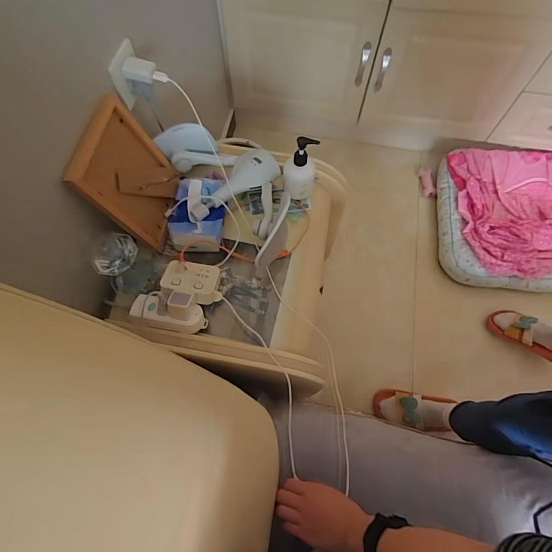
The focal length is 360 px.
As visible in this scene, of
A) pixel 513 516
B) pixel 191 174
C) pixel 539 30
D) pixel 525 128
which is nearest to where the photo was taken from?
pixel 513 516

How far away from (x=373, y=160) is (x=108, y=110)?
1.092 m

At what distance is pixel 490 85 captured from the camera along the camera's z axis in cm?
113.4

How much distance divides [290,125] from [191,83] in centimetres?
39.8

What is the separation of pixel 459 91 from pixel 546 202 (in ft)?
1.819

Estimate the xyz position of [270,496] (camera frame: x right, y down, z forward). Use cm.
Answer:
(-0.8, 31.3, 50.5)

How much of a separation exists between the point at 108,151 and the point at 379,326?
3.486 feet

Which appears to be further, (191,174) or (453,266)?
(453,266)

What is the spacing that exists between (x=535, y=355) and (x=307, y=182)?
3.343 ft

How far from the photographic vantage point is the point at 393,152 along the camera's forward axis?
1457 mm

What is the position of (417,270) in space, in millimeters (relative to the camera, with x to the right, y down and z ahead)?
(522, -19, 1314)

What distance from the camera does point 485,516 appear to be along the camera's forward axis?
0.572 m

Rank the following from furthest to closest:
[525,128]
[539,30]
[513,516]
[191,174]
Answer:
[525,128]
[539,30]
[191,174]
[513,516]

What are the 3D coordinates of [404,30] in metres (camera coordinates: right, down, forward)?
(0.363, -0.692, 1.003)

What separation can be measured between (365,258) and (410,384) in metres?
0.479

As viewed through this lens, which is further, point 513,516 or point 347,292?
point 347,292

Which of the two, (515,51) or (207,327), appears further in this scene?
(515,51)

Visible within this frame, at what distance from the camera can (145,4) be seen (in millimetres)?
1073

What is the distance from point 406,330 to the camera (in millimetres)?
1319

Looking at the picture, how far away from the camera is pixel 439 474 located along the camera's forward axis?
628 millimetres

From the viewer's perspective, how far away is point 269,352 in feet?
2.158

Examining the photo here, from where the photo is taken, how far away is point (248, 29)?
109.3cm

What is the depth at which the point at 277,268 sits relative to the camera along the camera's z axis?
0.746 m
